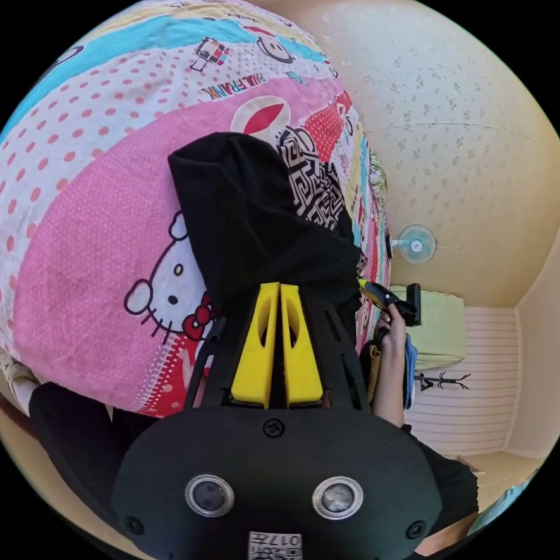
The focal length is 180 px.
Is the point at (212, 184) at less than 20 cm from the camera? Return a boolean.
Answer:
true
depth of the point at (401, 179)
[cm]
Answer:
roughly 110.9 cm
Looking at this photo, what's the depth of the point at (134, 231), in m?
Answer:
roughly 0.086 m
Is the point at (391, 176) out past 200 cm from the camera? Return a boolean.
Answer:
false
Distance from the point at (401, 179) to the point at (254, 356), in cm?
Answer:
roughly 166.0 cm
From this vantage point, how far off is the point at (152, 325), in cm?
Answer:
roughly 9.5 cm
